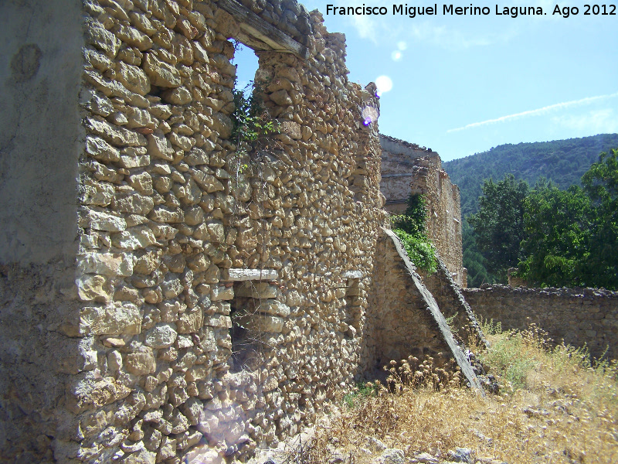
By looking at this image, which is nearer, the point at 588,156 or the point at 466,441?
the point at 466,441

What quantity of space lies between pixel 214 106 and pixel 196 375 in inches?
84.3

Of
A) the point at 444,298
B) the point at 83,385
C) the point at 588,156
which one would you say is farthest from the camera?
the point at 588,156

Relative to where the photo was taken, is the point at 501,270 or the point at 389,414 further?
the point at 501,270

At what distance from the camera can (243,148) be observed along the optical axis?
13.6 feet

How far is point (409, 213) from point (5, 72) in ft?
30.3

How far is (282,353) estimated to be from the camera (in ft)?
15.0

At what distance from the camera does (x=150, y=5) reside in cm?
313

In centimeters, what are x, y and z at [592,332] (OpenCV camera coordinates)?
(727, 256, 1167)

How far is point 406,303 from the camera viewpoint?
23.8 feet

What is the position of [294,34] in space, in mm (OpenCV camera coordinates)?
(-153, -2107, 4863)

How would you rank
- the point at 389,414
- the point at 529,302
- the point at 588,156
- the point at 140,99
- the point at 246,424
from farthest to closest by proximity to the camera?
the point at 588,156 → the point at 529,302 → the point at 389,414 → the point at 246,424 → the point at 140,99

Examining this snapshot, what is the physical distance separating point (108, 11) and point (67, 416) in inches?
95.1

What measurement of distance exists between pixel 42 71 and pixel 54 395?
1942 mm

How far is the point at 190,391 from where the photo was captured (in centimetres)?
338

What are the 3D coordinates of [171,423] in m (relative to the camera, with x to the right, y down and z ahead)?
(-0.96, 1.32, 3.16)

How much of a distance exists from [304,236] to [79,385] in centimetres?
293

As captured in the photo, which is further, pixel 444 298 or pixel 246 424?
pixel 444 298

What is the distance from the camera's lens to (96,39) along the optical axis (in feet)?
8.95

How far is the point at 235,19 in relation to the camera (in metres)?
4.00

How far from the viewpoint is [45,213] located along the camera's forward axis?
2.69 m

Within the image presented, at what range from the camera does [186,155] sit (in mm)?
3465

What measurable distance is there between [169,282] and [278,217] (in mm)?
1590
